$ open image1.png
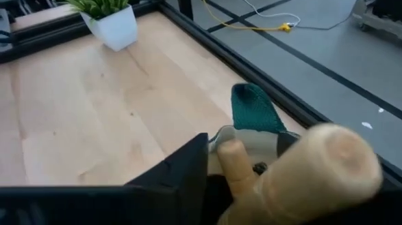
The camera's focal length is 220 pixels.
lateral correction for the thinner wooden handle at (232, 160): left by 0.5 cm
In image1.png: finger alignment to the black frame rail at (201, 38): left by 4.6 cm, then up by 2.5 cm
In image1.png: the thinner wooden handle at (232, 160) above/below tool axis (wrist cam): down by 0.8 cm
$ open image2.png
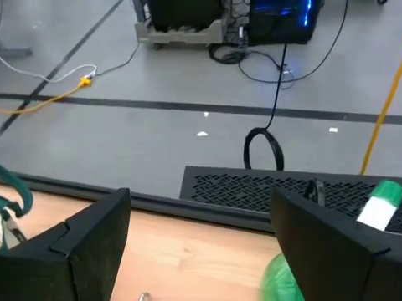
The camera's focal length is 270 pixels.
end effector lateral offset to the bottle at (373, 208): right by 11.4 cm
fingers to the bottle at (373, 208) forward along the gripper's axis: 4.8 cm
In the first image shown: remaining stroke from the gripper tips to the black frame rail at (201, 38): 33.0 cm
